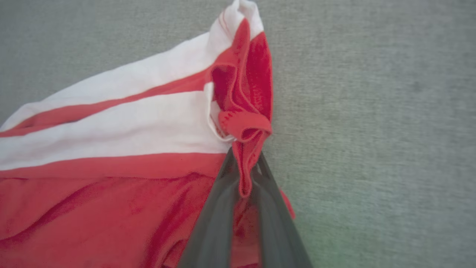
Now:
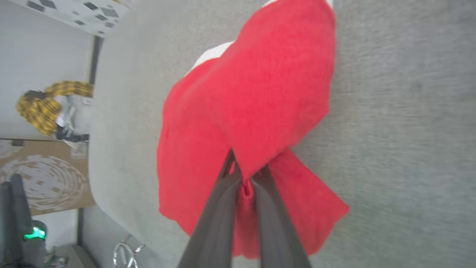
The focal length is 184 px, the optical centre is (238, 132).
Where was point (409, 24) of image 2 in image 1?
[317, 101]
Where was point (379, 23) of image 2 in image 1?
[289, 91]
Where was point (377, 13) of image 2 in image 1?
[289, 78]
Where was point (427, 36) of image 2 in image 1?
[331, 120]
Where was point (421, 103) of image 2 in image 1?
[317, 193]
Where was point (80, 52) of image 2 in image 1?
out of view
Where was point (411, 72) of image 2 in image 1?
[311, 156]
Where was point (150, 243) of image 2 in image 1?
out of view
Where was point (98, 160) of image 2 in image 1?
out of view
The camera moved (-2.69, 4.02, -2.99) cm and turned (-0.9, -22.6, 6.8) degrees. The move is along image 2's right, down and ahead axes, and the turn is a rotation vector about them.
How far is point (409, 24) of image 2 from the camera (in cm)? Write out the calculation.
In image 1: (317, 101)
Lens distortion: too large to triangulate
Estimated depth ≈ 10.8 cm
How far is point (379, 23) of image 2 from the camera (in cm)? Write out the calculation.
In image 1: (289, 91)
Lens distortion: small
Without the rotation = (289, 91) rotated by (0.9, 22.6, -6.8) degrees = (375, 67)
Shift in y = 67 − 23 = 44 px
Pixels from centre = 67 − 132 = -65 px
Depth = (focal length × move down − pixels from centre × move ahead) ÷ shift = (184 × 4.02 − (-65) × (-2.99)) ÷ 44 = (739.68 − 194.35) ÷ 44 = 545.33 ÷ 44 = 12.4 cm
